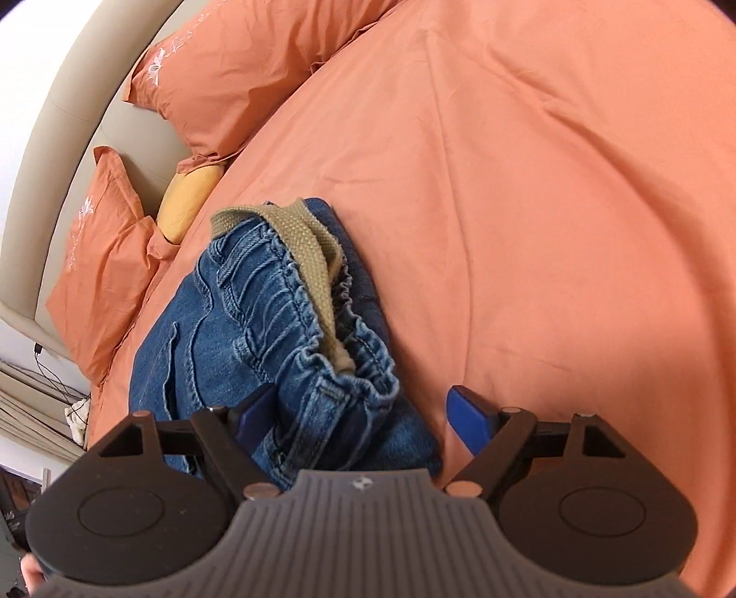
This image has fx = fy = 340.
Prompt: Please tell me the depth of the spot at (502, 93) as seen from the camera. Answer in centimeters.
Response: Roughly 18.6 cm.

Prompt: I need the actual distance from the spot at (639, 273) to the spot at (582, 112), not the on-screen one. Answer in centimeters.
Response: Roughly 10.2 cm.

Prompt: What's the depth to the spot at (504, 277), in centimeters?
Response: Roughly 14.7 cm.

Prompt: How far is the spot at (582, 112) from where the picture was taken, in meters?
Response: Roughly 0.141 m.

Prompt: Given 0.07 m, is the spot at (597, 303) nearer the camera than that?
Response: No.

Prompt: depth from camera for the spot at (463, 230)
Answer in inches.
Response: Roughly 6.8 in.

